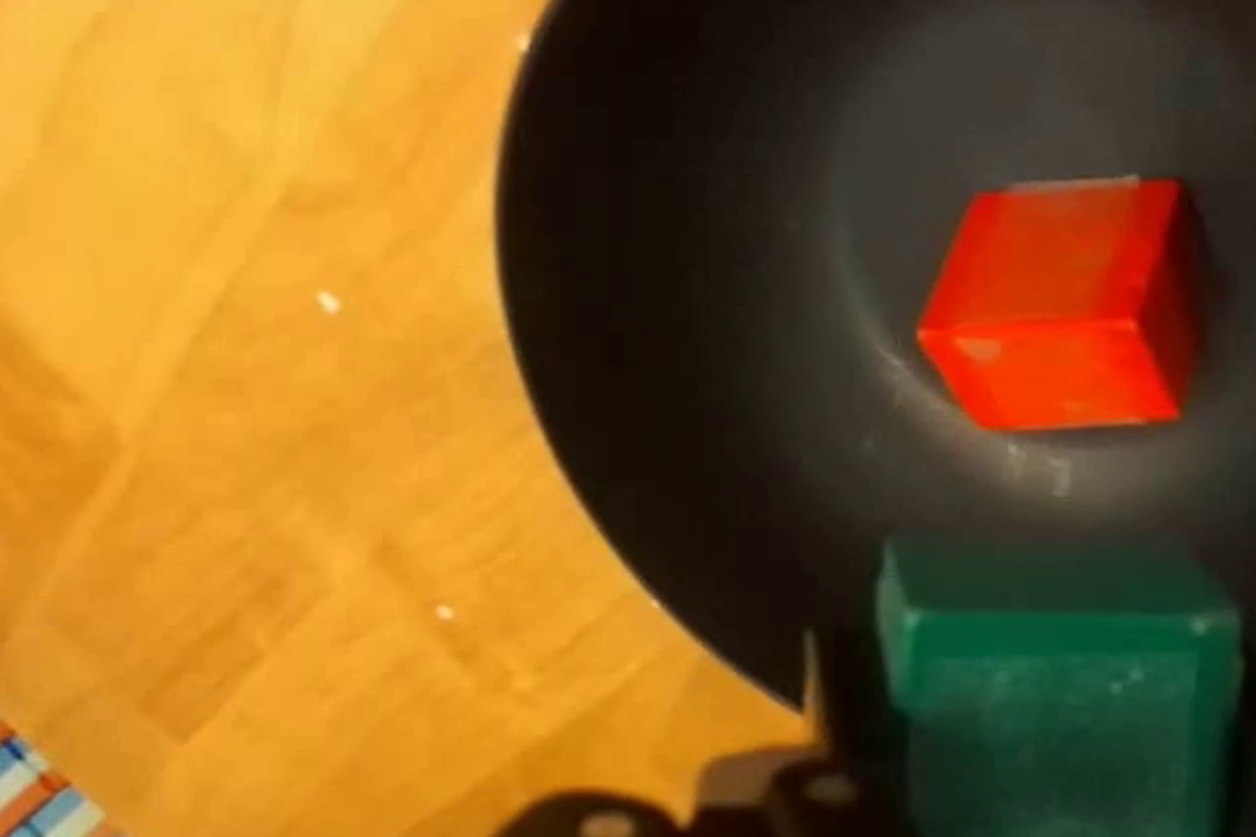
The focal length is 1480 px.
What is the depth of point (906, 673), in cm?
14.2
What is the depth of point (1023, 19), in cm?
26.2
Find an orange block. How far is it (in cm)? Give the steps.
Pixel: (1061, 304)
Endpoints: (925, 312), (1194, 300)
Apparent size = sqrt((1194 - 925)^2 + (312 - 300)^2) = 269 px
True size ≈ 4.8 cm
Depth = focal length * true size / apparent size = 1480 * 4.8 / 269 = 26.4 cm
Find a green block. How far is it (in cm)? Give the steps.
Pixel: (1071, 771)
Endpoints: (896, 727), (1234, 742)
Apparent size = sqrt((1234 - 896)^2 + (742 - 727)^2) = 338 px
True size ≈ 3.4 cm
Depth = focal length * true size / apparent size = 1480 * 3.4 / 338 = 14.9 cm
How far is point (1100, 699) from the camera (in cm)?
14.3
